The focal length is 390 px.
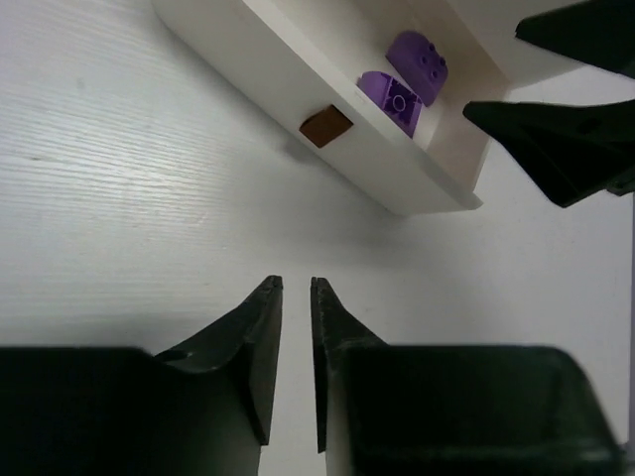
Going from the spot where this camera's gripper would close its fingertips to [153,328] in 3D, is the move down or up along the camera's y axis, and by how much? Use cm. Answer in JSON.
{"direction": "down", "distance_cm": 3.9}

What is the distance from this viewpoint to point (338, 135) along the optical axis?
0.263 metres

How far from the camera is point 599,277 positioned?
0.574 m

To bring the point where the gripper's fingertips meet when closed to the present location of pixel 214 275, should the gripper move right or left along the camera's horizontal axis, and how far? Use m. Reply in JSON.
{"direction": "left", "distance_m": 0.061}

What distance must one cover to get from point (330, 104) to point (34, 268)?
0.199 m

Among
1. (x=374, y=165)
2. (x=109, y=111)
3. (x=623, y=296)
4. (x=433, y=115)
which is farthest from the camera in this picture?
(x=623, y=296)

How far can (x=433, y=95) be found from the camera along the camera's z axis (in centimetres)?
35.2

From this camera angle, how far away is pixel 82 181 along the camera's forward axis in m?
0.230

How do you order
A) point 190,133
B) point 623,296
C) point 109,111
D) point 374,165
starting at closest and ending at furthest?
1. point 109,111
2. point 190,133
3. point 374,165
4. point 623,296

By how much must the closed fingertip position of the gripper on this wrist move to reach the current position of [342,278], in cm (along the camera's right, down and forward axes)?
(3.3, 1.4, 17.8)

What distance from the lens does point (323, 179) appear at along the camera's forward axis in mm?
319

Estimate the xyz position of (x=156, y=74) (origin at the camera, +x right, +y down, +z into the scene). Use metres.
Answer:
(-0.100, -0.109, 0.251)

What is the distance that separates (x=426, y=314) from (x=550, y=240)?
24.3 cm

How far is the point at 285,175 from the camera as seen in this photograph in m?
0.300

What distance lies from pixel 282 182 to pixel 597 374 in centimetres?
57.2

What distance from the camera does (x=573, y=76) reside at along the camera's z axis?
53.9cm

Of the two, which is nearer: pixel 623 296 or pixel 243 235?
pixel 243 235

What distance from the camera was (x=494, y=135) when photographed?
225mm

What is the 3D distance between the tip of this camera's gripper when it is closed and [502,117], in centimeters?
14.9

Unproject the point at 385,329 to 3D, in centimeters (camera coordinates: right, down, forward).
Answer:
(6.8, 7.9, 35.2)

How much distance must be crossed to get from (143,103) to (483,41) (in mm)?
255

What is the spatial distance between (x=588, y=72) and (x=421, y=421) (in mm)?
713

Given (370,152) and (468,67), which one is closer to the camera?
(370,152)

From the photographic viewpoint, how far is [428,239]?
382 mm

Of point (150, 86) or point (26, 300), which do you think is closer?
point (26, 300)

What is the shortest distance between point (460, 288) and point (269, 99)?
10.79 inches

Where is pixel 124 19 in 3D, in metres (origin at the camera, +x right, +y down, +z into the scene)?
(-0.116, -0.140, 0.242)
